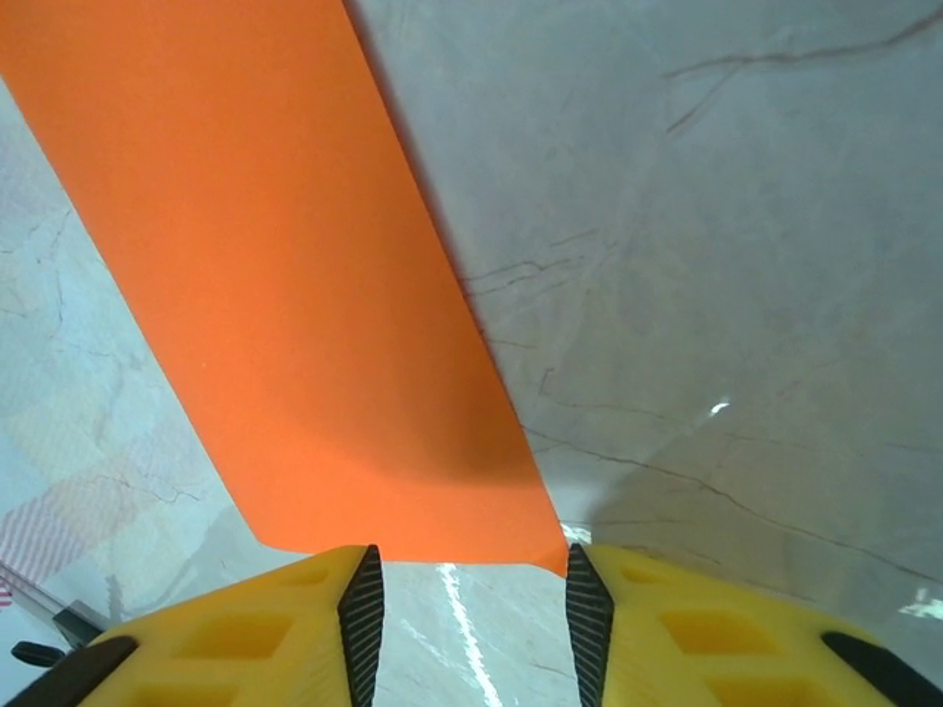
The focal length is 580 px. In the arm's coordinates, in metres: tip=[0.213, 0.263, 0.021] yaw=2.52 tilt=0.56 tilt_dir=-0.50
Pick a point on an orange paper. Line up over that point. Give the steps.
Orange paper: pixel (217, 139)
Spot straight below the gripper: (512, 522)
Gap right in the image ~ -0.058 m
Gap up in the image ~ 0.060 m
Image right, in the arm's axes = (cos(yaw), sin(yaw)) = (cos(2.52), sin(2.52)) = (-0.813, 0.582)
Image up, in the arm's axes = (-sin(yaw), cos(yaw)) = (-0.582, -0.813)
Move = gap right * image right + gap up * image up = -0.058 * (-0.813, 0.582) + 0.060 * (-0.582, -0.813) = (0.012, -0.083) m
Target = tip + move = (0.213, 0.263) + (0.012, -0.083) = (0.225, 0.180) m
Length of the move = sqrt(0.012**2 + (-0.083)**2) = 0.084 m
Lined up before moving (within 0.02 m)? 0.084 >= 0.02, so no
